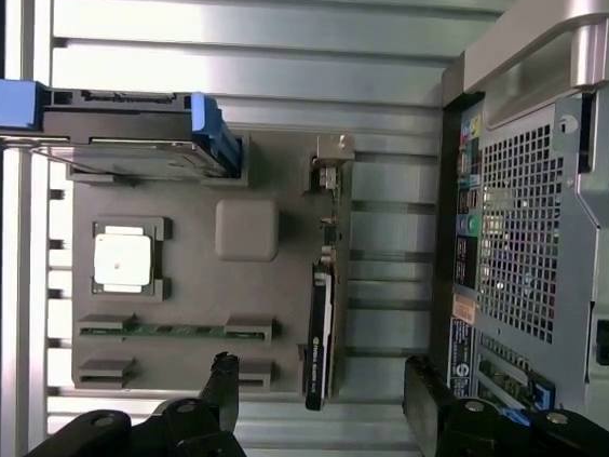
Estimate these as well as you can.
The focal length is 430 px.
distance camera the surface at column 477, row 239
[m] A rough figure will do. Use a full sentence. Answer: The depth of the surface at column 477, row 239 is 0.29 m.
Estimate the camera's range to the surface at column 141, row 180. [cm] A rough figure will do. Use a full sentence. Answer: The range from the camera to the surface at column 141, row 180 is 33 cm.
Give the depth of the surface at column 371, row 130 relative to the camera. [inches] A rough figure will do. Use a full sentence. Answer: The surface at column 371, row 130 sits 14 in from the camera.
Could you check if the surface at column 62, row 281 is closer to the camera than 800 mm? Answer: yep
